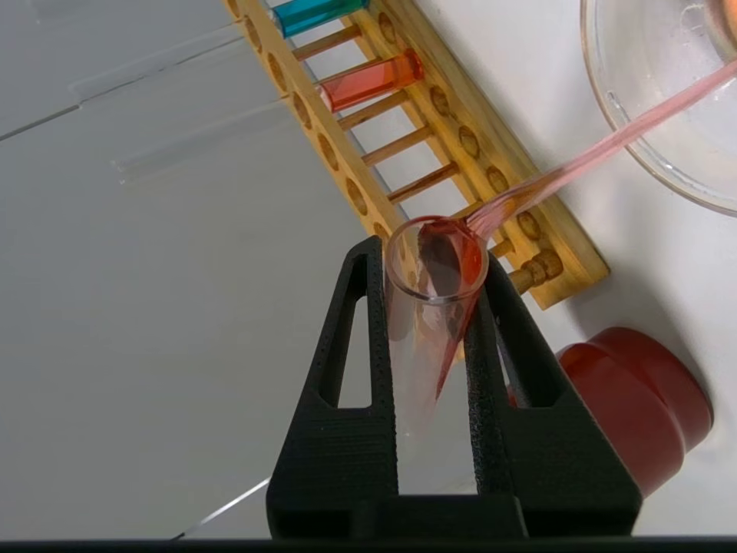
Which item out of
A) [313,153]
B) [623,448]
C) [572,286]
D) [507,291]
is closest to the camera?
[507,291]

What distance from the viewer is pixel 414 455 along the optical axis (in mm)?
426

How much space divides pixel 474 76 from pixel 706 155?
14.5 cm

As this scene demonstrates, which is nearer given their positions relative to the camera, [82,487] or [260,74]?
[82,487]

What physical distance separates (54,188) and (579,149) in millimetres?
452

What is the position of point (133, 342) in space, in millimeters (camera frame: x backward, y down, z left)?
(-432, 57, 203)

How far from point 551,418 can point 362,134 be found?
42.8cm

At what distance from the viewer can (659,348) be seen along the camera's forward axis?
0.236 meters

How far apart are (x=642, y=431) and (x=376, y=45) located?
0.266 meters

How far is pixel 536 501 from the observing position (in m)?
0.065

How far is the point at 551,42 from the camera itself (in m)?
0.203

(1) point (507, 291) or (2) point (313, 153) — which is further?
(2) point (313, 153)

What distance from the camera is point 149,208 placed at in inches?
18.21

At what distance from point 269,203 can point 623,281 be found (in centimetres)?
32.9

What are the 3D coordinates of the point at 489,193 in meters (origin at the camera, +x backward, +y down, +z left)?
(-0.286, -0.048, -0.070)

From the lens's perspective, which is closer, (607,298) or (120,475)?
(607,298)

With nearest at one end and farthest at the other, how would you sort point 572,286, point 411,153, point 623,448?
point 623,448
point 572,286
point 411,153

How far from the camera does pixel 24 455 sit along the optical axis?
403 millimetres

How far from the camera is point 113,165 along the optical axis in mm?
469

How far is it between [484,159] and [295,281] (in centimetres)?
23.6

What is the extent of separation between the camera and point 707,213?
177 mm

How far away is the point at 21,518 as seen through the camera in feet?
1.283

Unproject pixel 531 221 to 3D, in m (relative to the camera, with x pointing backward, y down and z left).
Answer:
(-0.267, -0.030, -0.089)
